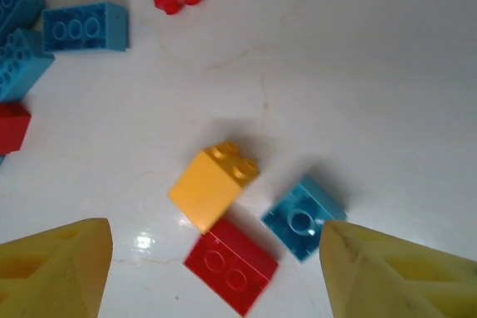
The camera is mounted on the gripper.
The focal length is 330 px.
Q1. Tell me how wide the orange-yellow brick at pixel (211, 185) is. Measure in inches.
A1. 1.3

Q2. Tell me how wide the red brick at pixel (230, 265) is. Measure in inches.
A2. 1.8

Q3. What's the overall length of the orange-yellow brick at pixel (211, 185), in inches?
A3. 2.0

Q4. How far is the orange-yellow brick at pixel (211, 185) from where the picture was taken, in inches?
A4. 7.1

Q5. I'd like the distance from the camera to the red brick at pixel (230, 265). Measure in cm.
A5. 19.0

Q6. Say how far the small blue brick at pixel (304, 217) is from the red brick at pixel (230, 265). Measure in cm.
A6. 5.4

